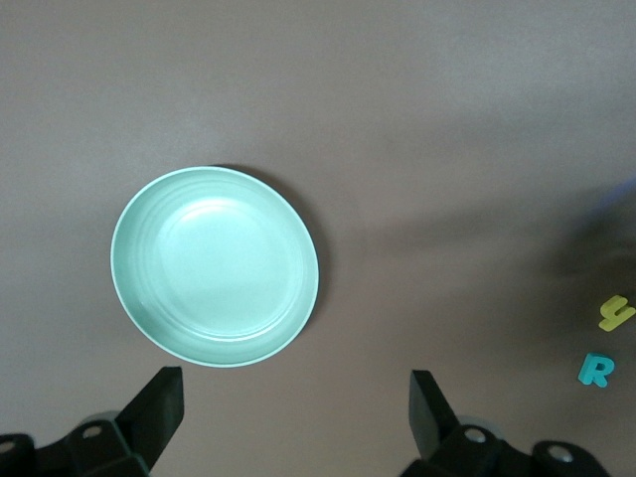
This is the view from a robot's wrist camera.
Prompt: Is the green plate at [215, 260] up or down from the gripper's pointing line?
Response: Up

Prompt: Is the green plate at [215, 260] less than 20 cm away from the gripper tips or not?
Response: No

